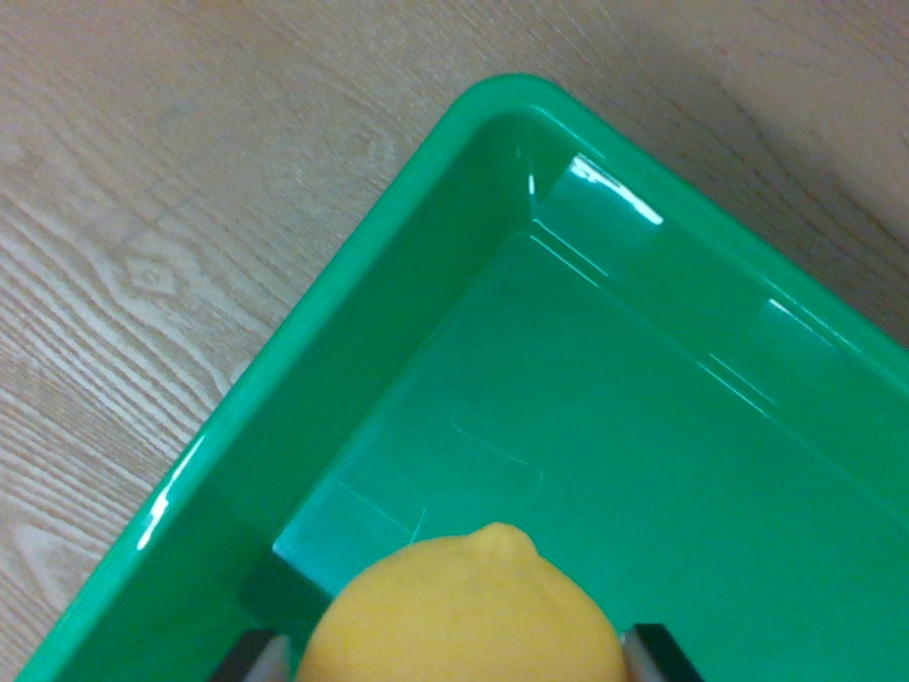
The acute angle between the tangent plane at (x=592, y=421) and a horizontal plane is 1 degree.
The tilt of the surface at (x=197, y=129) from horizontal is 0 degrees.
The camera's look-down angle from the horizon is 84 degrees.
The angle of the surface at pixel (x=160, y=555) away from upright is 8 degrees.
